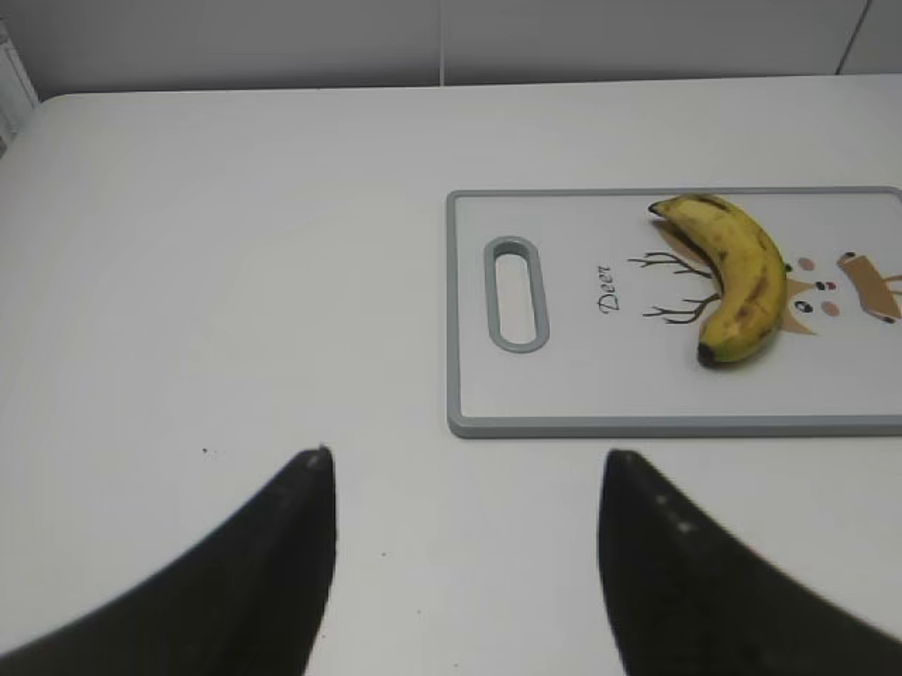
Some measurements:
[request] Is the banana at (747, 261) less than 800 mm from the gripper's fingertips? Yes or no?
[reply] Yes.
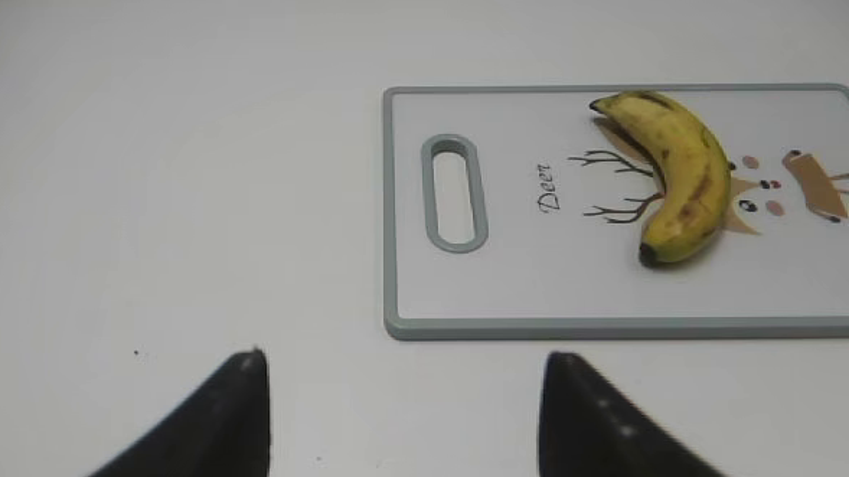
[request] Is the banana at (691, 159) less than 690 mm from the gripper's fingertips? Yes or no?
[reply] Yes.
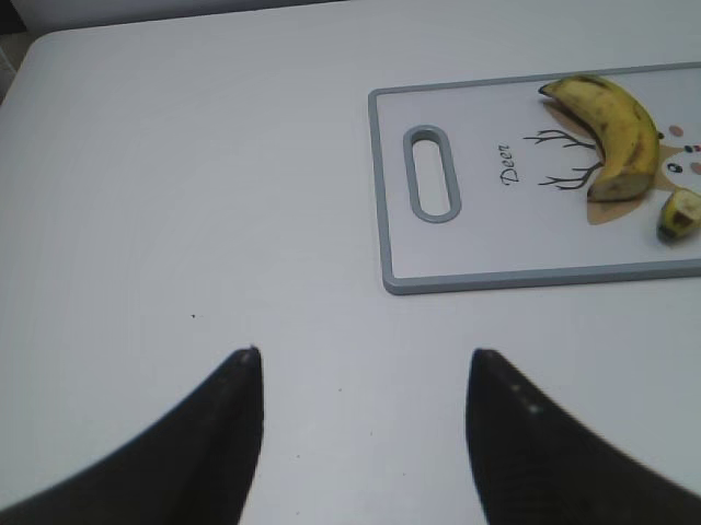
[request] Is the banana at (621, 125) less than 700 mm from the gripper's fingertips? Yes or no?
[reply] Yes.
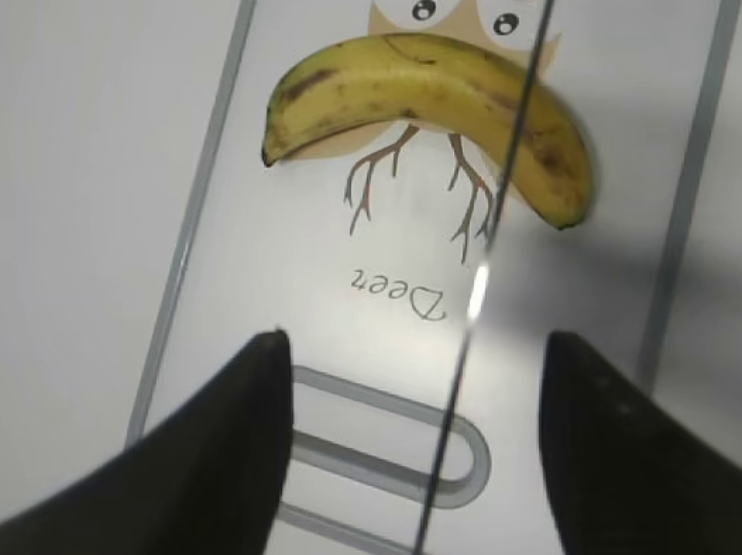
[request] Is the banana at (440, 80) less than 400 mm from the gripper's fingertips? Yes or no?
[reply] Yes.
